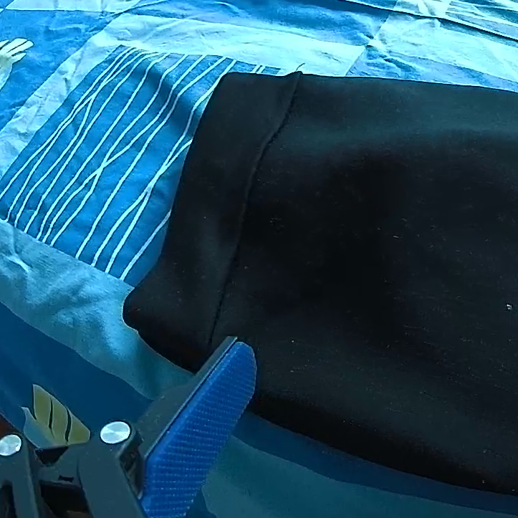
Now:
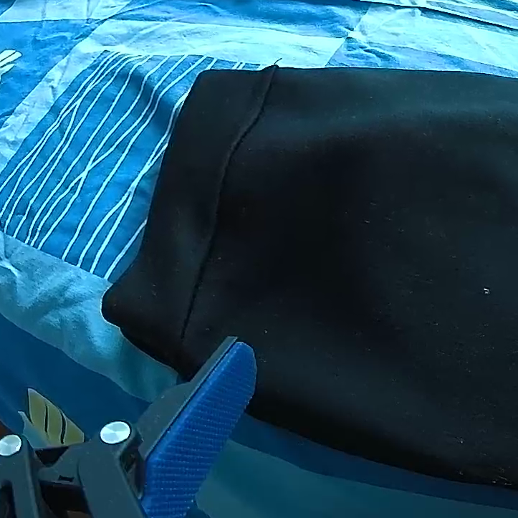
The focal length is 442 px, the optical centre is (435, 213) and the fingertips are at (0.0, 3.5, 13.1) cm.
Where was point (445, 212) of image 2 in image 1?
[473, 229]
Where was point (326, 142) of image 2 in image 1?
[353, 154]
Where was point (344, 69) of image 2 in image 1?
[367, 79]
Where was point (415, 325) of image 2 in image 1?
[444, 340]
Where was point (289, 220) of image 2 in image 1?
[317, 231]
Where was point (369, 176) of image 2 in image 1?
[399, 191]
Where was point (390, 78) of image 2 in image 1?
[416, 91]
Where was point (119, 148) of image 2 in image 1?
[135, 146]
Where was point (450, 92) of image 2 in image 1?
[474, 108]
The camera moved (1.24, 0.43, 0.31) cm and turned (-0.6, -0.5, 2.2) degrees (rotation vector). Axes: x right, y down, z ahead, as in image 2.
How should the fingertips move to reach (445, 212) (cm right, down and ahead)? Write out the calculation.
In image 1: (473, 229)
Lens distortion: small
Corrected for the turn = (473, 229) rotated by (0.6, 0.5, -2.2) degrees = (477, 223)
Disparity in x = 477 - 445 = 32 px
Pixels from centre = 477 - 435 = 42 px
Depth = (focal length * move right - pixels from centre * move ahead) / disparity = (442 * 1.24 - 42 * 0.31) / 32 = (548.08 - 13.02) / 32 = 535.06 / 32 = 16.7 cm
Right of the camera = (x - centre x) * depth / focal length = (445 - 435) * 16.7 / 442 = 0.4 cm
Down from the camera = (y - centre y) * depth / focal length = (212 - 213) * 16.7 / 442 = 0.0 cm
From the fingertips = (right, down, depth) - fingertips = (0.4, 0.0, 16.7) - (0.0, 3.5, 13.1) = (0.4, -3.5, 3.6) cm
Between the fingers? no
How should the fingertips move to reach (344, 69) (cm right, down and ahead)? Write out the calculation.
In image 1: (367, 79)
Lens distortion: too large to triangulate
Estimated depth ~ 21.7 cm
Right of the camera ~ -4.7 cm
Down from the camera ~ -7.5 cm
From the fingertips = (right, down, depth) - fingertips = (-4.7, -7.5, 21.7) - (0.0, 3.5, 13.1) = (-4.7, -11.0, 8.6) cm
Between the fingers? no
